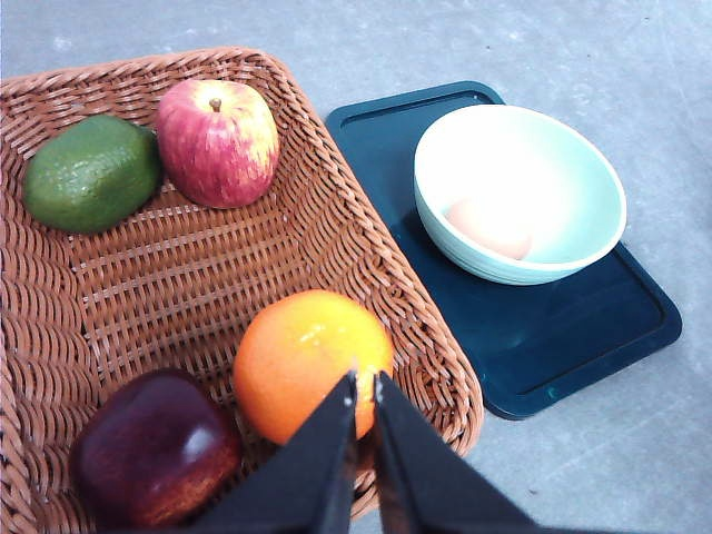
Who's farther from the camera here, point column 152, row 35 or point column 218, row 300?
(a) point column 218, row 300
(b) point column 152, row 35
Answer: (b) point column 152, row 35
how far is it point column 152, row 35 to point column 345, row 285
(a) 633 millimeters
(b) 308 millimeters
(c) 150 millimeters
Answer: (b) 308 millimeters
In this picture, how far from the camera is point column 235, row 314?
(a) 300 millimeters
(b) 492 millimeters
Answer: (a) 300 millimeters
depth of point column 655, row 167 relative to point column 88, row 100, how much more
(a) 247 millimeters
(b) 128 millimeters
Answer: (b) 128 millimeters
What's the camera's distance to point column 199, row 213?
(a) 332 millimeters
(b) 196 millimeters
Answer: (a) 332 millimeters
Depth estimate for point column 345, row 285, please.
(a) 1419 millimeters
(b) 134 millimeters
(c) 295 millimeters
(d) 646 millimeters
Answer: (c) 295 millimeters
